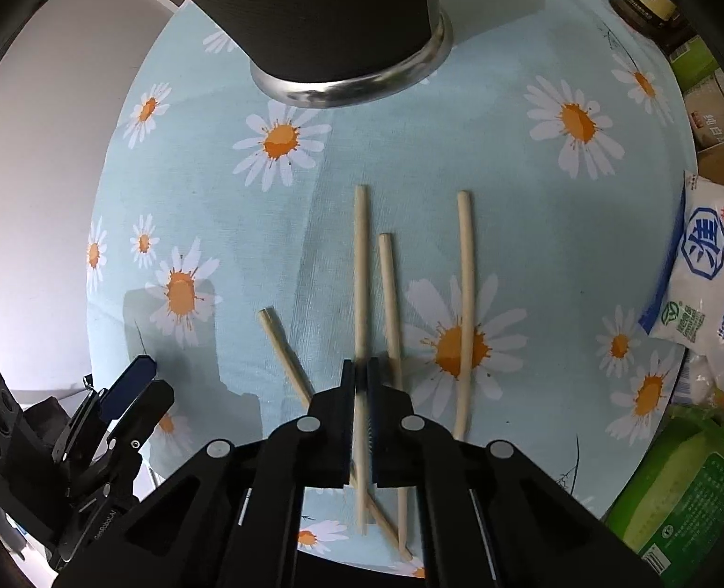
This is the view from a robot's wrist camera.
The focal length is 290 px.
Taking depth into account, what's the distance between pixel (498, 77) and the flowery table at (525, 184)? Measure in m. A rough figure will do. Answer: around 0.06 m
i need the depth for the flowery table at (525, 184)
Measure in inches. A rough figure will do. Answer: around 4 in
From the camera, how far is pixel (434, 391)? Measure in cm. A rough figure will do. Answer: around 12 cm
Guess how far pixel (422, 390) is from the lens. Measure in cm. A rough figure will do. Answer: around 12 cm
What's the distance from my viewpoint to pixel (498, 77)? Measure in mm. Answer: around 102 mm
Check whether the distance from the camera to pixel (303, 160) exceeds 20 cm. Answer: nope
